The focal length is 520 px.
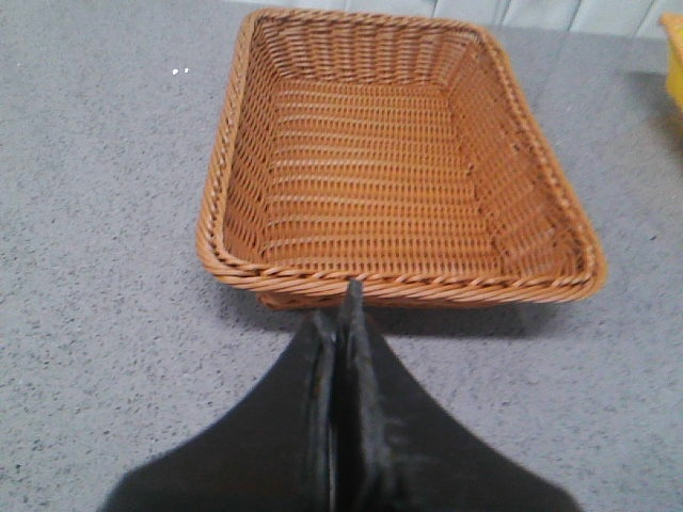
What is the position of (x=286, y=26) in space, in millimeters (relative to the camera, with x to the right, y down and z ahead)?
(-54, -199, 508)

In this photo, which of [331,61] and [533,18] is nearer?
[331,61]

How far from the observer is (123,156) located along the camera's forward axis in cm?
43.9

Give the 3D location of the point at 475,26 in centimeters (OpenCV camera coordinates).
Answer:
(13.0, -20.1, 51.4)

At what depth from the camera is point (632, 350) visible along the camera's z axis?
1.157 ft

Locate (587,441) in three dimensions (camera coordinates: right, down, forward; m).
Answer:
(0.142, 0.121, 0.306)

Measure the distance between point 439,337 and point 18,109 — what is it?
1.359ft

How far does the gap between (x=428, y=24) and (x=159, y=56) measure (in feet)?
0.92

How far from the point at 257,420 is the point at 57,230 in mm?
362

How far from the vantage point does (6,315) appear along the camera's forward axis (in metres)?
0.33

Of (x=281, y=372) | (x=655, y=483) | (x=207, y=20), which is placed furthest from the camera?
(x=207, y=20)

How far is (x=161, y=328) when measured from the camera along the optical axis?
0.33m

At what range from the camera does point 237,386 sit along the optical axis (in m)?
0.31

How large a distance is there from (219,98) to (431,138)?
209 millimetres

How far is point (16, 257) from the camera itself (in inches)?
14.09

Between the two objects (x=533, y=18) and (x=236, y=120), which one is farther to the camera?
(x=533, y=18)

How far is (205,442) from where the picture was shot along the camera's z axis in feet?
0.21

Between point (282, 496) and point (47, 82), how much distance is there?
0.55 m

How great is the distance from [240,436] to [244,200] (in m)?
0.31

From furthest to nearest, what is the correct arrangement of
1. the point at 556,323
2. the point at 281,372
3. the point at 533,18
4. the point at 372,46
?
1. the point at 533,18
2. the point at 372,46
3. the point at 556,323
4. the point at 281,372

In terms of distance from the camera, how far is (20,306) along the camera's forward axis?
0.33 meters

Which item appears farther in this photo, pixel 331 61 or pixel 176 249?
pixel 331 61

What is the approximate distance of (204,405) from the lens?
0.30 metres
